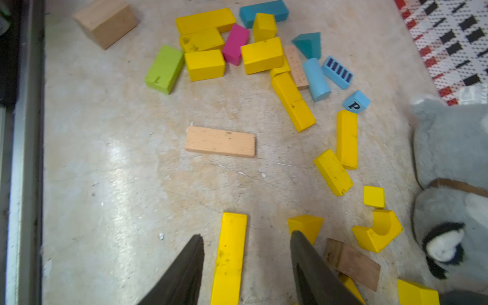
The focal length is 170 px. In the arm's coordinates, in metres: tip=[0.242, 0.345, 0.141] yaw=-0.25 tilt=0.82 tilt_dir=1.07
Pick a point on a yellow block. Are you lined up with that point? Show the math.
Yellow block: at (226, 288)
Spot straight below the gripper: (221, 228)
Gap right in the image ≈ 0.010 m
Gap up in the image ≈ -0.057 m
Image right, in the arm's axes = (cos(yaw), sin(yaw)) = (cos(-0.25), sin(-0.25)) = (0.969, -0.247)
Image up, in the arm's axes = (-sin(yaw), cos(yaw)) = (0.247, 0.969)
Move = gap right * image right + gap up * image up = 0.010 * (0.969, -0.247) + (-0.057) * (0.247, 0.969) = (-0.004, -0.058) m
Goal = tip + move = (0.242, 0.345) + (-0.004, -0.058) = (0.238, 0.287) m
Distance to move = sqrt((-0.004)^2 + (-0.058)^2) = 0.058 m
Lined up (within 0.02 m)? 0.058 >= 0.02, so no
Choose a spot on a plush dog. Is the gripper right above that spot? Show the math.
Plush dog: at (448, 181)
Spot straight below the gripper: (221, 228)
Gap right in the image ≈ 0.322 m
Gap up in the image ≈ 0.060 m
Image right, in the arm's axes = (cos(yaw), sin(yaw)) = (cos(-0.25), sin(-0.25)) = (0.969, -0.247)
Image up, in the arm's axes = (-sin(yaw), cos(yaw)) = (0.247, 0.969)
Move = gap right * image right + gap up * image up = 0.322 * (0.969, -0.247) + 0.060 * (0.247, 0.969) = (0.327, -0.021) m
Goal = tip + move = (0.242, 0.345) + (0.327, -0.021) = (0.569, 0.324) m
Distance to move = sqrt(0.327^2 + (-0.021)^2) = 0.328 m
Lined up (within 0.02 m)? 0.328 >= 0.02, so no
